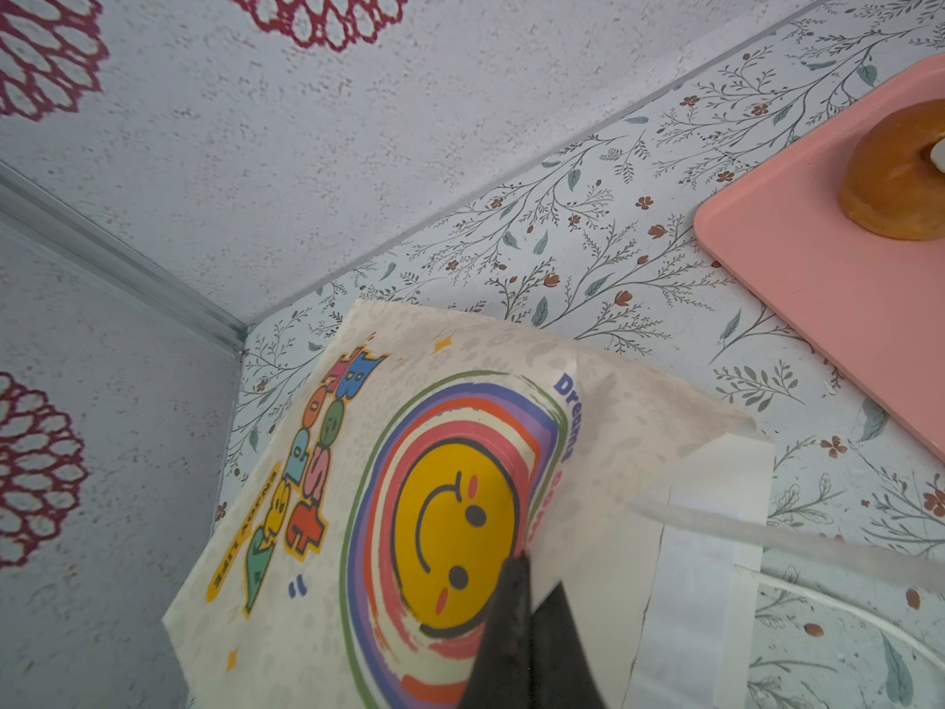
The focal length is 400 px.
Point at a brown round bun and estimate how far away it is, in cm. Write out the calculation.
Position in the image: (906, 200)
Endpoints: (922, 102), (932, 238)
Apparent size = sqrt((932 - 922)**2 + (238 - 102)**2) = 136 px
Real size ~ 8.8 cm
Depth = focal length * real size / apparent size = 400 * 8.8 / 136 = 25.9 cm
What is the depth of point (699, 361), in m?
0.30
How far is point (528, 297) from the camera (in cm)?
38.7
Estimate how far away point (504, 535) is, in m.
0.11
